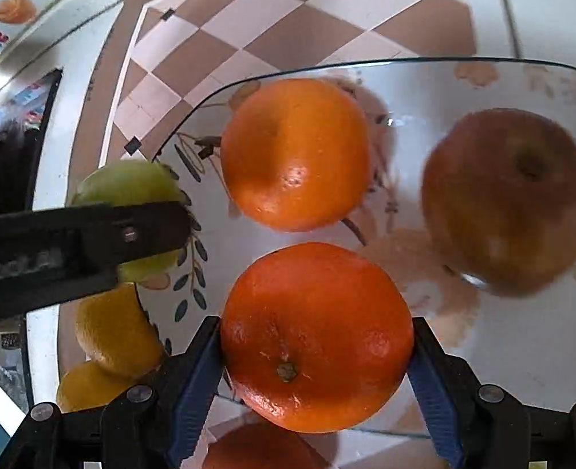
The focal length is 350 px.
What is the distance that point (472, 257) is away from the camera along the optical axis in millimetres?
97

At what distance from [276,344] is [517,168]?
85 millimetres

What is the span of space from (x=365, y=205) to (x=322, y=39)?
10.6 cm

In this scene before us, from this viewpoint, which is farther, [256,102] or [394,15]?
[394,15]

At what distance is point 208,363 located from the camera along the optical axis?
9.3cm

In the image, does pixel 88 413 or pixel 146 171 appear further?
pixel 146 171

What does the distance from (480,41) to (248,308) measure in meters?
0.175

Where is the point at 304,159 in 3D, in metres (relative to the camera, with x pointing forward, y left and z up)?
(0.122, -0.006, 0.026)

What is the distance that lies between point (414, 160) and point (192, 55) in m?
0.175

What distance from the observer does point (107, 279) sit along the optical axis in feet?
0.245

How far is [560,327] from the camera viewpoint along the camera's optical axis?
0.118 meters

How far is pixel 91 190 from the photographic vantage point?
5.13 inches

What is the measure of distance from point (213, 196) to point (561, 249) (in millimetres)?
167

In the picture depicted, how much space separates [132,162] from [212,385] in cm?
10.1

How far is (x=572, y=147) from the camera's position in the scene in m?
0.083

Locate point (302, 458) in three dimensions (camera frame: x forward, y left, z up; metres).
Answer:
(0.144, -0.005, -0.106)

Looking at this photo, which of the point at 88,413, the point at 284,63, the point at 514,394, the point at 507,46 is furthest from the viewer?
the point at 284,63

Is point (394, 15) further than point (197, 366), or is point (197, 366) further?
point (394, 15)

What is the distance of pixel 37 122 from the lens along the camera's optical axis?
1.055 ft

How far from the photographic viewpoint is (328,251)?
10.5 centimetres

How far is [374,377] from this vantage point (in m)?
0.089

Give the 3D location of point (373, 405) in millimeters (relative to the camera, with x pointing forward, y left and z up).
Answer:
(93, -24, -50)

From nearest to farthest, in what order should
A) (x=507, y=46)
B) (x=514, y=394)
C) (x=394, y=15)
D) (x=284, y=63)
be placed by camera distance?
(x=514, y=394) < (x=507, y=46) < (x=394, y=15) < (x=284, y=63)
